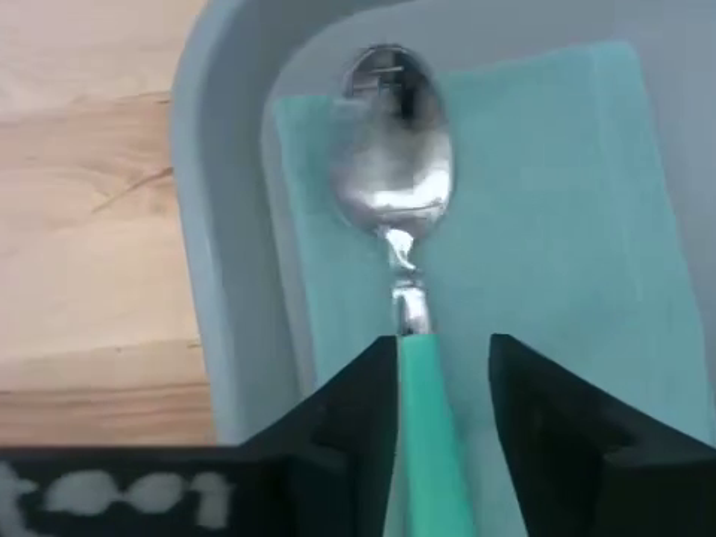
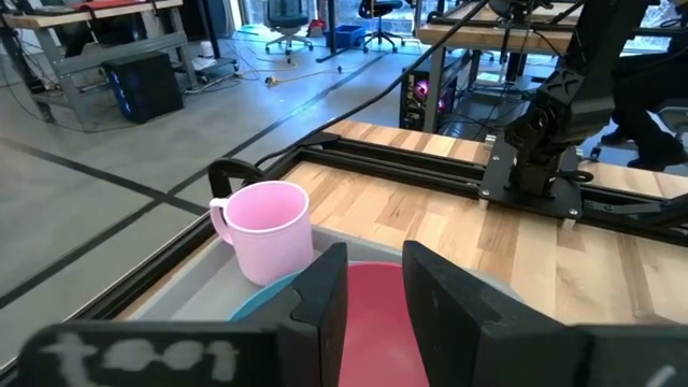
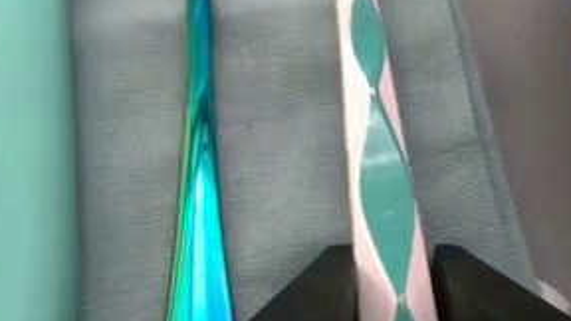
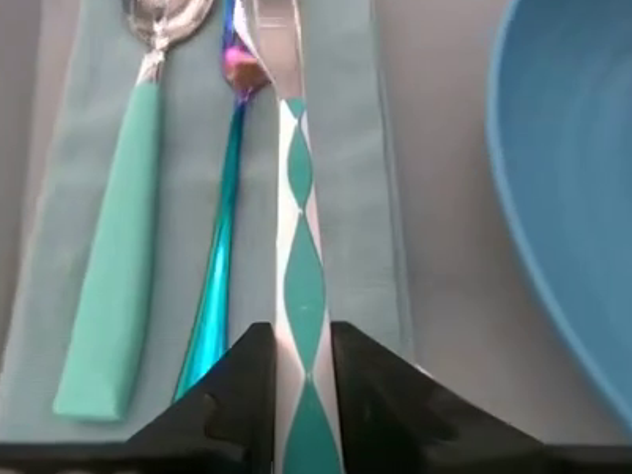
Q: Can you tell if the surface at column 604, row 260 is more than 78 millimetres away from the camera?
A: yes
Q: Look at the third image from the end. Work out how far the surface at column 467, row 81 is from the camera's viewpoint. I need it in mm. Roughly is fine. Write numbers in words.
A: two thousand seven hundred thirty-five millimetres
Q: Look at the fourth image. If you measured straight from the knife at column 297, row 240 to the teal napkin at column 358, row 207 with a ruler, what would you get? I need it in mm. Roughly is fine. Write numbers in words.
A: sixty-eight millimetres
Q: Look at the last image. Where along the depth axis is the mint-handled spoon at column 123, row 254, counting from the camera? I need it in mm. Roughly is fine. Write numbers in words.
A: one hundred fifty-three millimetres
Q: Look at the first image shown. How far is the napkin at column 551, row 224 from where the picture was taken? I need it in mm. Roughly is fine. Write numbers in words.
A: one hundred forty-nine millimetres
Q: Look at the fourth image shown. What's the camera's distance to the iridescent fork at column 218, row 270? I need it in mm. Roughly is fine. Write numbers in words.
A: one hundred fifty-six millimetres
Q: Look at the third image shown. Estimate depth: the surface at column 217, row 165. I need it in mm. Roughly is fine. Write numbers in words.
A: one hundred twenty millimetres
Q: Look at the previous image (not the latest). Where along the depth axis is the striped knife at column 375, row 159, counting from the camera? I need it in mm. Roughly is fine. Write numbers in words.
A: one hundred four millimetres
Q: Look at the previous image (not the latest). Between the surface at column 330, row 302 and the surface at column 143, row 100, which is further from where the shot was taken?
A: the surface at column 143, row 100
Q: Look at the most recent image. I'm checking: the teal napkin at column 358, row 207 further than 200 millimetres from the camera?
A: no
